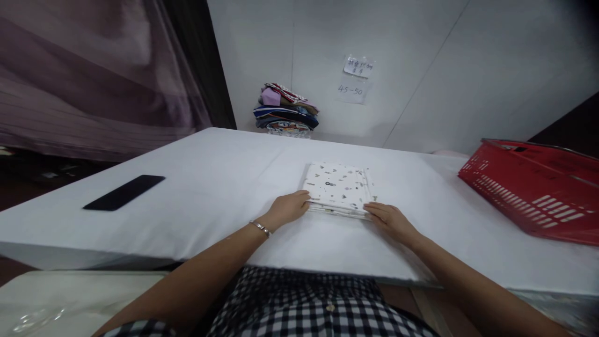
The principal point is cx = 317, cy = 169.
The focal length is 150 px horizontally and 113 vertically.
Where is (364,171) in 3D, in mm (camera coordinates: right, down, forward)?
(189, 13, 581)

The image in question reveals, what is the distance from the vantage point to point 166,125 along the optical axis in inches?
44.47

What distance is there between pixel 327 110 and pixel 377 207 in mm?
1235

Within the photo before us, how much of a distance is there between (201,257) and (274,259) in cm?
13.9

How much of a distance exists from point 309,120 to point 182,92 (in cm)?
107.7

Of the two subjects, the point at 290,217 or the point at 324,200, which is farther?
the point at 324,200

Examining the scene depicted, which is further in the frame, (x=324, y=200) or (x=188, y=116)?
(x=188, y=116)

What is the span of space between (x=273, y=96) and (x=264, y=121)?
227mm

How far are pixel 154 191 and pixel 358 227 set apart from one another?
606 mm

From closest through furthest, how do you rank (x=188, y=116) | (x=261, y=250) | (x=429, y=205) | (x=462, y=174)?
1. (x=261, y=250)
2. (x=429, y=205)
3. (x=462, y=174)
4. (x=188, y=116)

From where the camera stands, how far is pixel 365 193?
1.574ft

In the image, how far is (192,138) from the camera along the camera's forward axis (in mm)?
759

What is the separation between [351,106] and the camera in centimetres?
128.5

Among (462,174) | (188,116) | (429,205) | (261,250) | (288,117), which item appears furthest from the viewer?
(188,116)

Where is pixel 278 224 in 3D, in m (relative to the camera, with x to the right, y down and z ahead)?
(-0.083, 0.157, 0.310)

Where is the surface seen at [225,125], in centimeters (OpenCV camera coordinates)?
(-102.4, -64.5, 161.2)

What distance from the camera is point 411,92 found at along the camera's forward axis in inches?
47.10

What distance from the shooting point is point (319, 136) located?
150.4 cm

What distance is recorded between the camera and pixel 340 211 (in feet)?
1.32

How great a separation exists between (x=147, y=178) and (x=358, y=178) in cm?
70.2

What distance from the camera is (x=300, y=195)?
38.1cm

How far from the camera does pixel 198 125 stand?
138.6 cm

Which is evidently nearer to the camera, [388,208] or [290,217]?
[290,217]
